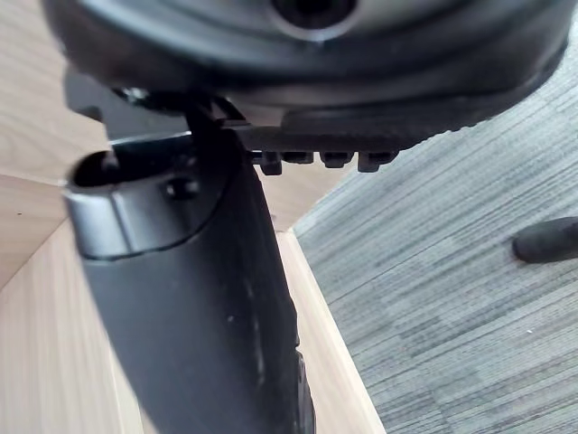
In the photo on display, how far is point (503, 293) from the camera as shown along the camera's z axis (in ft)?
1.62

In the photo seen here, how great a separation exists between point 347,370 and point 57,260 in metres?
0.55

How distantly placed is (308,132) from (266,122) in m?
0.01

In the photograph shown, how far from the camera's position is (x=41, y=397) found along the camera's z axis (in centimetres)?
30.9

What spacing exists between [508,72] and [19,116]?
1.113ft

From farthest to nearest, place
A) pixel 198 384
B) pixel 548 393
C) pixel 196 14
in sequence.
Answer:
pixel 548 393 > pixel 198 384 > pixel 196 14

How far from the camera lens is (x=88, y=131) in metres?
0.27

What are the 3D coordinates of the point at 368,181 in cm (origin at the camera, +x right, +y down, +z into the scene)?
(17.8, -9.8, 64.9)

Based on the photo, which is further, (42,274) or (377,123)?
(42,274)

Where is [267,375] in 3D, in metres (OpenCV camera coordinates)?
(-0.007, 0.041, 0.072)

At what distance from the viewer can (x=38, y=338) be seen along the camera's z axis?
1.097ft

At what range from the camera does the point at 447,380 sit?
0.52m

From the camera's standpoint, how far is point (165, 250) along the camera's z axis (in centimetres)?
5.0

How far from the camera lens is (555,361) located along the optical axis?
446 mm

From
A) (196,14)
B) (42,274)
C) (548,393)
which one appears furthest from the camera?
(548,393)

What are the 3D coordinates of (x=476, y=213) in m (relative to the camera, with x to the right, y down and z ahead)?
(0.359, -0.017, 0.532)

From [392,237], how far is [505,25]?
1.949 feet

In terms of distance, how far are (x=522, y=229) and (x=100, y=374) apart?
0.66 meters

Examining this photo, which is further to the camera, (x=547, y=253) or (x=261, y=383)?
(x=547, y=253)

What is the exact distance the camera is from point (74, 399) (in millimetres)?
278

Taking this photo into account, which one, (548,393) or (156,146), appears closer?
(156,146)

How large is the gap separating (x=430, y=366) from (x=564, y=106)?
55.3 cm

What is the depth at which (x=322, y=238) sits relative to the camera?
0.68 metres
